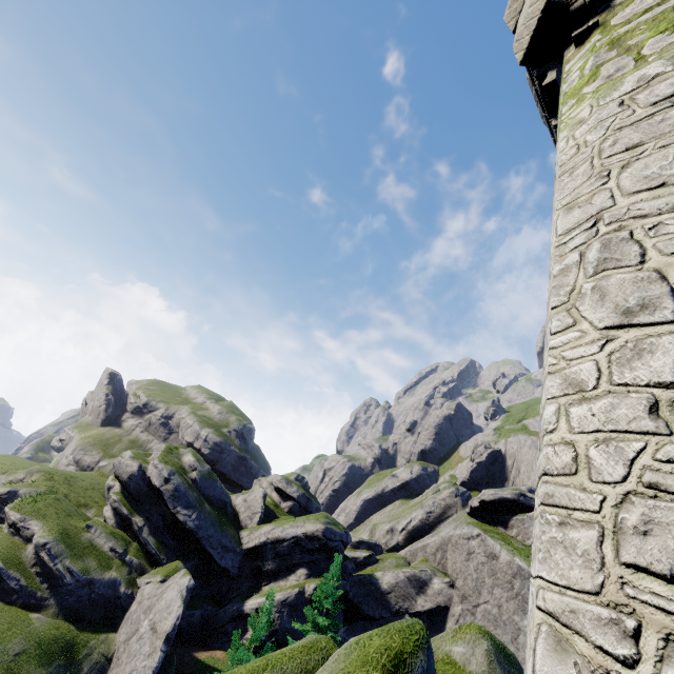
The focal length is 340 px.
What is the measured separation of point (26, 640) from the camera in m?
24.4

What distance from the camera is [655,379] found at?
2.11 m

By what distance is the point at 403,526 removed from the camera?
50812 millimetres

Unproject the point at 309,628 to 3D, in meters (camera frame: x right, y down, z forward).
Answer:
(-2.34, 24.40, 28.23)

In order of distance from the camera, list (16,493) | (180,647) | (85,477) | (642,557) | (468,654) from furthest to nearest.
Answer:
1. (85,477)
2. (16,493)
3. (180,647)
4. (468,654)
5. (642,557)

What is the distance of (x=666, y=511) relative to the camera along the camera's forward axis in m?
1.76

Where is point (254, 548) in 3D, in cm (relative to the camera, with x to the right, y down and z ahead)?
(-895, 2287, 3650)

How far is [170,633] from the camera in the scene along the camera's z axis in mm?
26062

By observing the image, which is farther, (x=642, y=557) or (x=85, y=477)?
(x=85, y=477)

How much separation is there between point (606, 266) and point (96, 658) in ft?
134

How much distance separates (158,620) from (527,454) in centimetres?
6220

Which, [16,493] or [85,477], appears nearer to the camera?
[16,493]

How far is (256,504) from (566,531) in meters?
45.7

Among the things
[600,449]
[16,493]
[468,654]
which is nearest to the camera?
[600,449]

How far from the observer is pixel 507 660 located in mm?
5734

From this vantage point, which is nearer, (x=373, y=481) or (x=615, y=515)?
(x=615, y=515)

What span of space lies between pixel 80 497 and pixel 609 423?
174 feet

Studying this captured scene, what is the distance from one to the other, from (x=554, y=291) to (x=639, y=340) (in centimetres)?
96

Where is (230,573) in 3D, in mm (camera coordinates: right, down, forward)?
(-11072, 24489, 34906)

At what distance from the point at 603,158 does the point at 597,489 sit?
326cm

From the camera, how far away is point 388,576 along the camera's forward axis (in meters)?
38.7

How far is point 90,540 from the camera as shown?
1280 inches

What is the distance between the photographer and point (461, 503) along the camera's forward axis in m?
55.0
